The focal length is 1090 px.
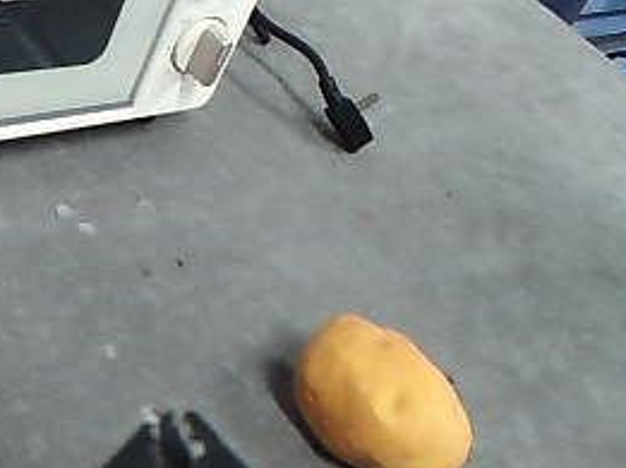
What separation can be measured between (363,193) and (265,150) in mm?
71

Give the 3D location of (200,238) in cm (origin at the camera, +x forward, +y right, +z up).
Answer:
(61.4, -6.4, -0.3)

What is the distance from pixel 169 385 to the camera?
1.721 feet

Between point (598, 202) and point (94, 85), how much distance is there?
424mm

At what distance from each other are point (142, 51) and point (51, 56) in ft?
0.200

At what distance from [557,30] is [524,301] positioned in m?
0.439

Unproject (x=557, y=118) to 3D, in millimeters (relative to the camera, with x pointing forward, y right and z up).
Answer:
(926, 198, 94)

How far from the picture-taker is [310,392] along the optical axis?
52.8 cm

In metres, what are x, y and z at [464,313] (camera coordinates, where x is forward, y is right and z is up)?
(0.672, 0.090, -0.048)

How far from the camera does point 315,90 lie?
0.795m

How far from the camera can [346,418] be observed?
514 millimetres

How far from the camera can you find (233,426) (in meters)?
0.524

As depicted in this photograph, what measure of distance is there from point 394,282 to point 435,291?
0.027m

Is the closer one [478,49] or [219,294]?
[219,294]

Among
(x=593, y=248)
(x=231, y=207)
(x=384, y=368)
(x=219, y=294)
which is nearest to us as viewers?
(x=384, y=368)

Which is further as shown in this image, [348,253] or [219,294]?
[348,253]

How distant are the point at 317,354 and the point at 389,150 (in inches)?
10.90

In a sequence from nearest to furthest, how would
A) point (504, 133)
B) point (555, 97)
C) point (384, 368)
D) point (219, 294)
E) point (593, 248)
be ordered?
point (384, 368), point (219, 294), point (593, 248), point (504, 133), point (555, 97)

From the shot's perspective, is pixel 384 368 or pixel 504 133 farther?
pixel 504 133

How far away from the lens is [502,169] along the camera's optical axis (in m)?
0.824

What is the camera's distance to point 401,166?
766mm

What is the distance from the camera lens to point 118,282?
1.839 ft

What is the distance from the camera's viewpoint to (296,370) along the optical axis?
543 mm
